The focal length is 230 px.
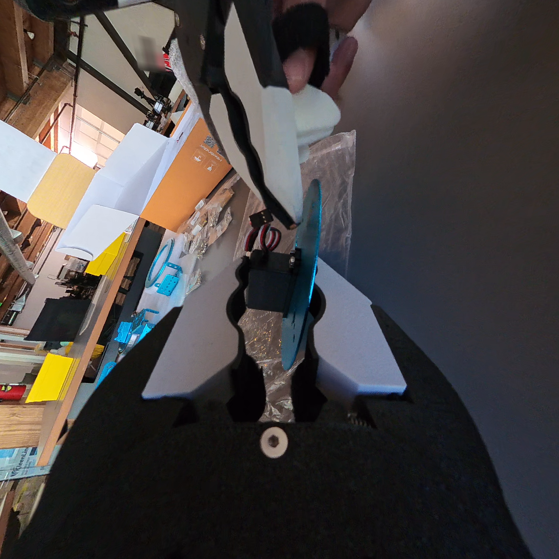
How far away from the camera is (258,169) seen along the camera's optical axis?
145 millimetres

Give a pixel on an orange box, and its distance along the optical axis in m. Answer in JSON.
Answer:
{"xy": [187, 175], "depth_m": 0.450}

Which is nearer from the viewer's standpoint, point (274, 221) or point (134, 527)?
point (134, 527)

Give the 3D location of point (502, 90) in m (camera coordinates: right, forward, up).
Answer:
(0.134, 0.141, 0.113)

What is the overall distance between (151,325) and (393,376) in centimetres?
42.7

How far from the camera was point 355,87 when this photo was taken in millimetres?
250

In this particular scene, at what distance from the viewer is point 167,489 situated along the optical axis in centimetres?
4.3

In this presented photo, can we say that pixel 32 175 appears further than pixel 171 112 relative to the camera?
No

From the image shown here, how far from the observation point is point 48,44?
4751 mm

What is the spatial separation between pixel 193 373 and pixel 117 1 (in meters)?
0.204

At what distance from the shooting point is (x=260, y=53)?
0.349 feet

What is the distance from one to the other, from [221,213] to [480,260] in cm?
36.7

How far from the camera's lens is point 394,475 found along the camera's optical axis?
45 mm

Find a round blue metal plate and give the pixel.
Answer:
[307,242]

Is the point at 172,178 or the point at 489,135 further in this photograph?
the point at 172,178

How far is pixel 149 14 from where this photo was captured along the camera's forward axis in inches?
166.85

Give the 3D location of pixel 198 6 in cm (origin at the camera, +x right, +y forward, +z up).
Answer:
(-4.3, 12.4, 14.5)

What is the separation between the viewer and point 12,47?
13.955 feet

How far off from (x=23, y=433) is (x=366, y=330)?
2.758 meters

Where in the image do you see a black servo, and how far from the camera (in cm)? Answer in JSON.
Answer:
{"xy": [267, 284], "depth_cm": 14.9}
